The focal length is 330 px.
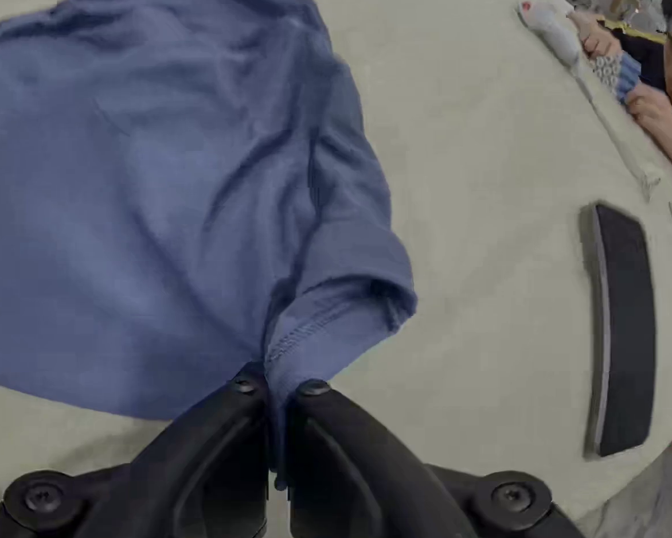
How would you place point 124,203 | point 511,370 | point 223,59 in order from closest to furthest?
point 511,370 < point 124,203 < point 223,59

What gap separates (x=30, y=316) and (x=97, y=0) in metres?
0.30

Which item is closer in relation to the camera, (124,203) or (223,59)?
(124,203)

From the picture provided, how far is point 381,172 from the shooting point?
0.17 m

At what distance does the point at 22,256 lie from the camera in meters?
0.15

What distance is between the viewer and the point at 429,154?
17.1 centimetres

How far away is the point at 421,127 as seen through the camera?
0.18 metres

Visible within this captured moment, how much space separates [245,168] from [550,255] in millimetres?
193

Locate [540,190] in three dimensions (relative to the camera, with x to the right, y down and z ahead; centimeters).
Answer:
(13.4, -4.5, 18.4)

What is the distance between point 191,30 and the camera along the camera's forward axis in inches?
8.01

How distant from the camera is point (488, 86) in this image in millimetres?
210

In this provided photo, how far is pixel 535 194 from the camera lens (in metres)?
0.18

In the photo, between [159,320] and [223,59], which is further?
[223,59]

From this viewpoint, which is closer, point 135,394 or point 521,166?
point 135,394

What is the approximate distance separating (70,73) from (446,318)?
0.32 m

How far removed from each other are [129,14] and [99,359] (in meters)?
0.29

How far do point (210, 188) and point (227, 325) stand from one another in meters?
0.08

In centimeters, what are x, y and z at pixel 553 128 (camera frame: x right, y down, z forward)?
(18.1, -10.2, 21.2)

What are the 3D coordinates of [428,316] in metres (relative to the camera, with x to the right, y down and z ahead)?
(0.041, 0.022, 0.144)

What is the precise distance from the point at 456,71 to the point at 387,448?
9.54 inches

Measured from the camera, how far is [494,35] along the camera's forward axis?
0.819ft

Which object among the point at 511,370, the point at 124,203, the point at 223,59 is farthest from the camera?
the point at 223,59

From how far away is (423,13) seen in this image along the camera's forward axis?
0.763 feet
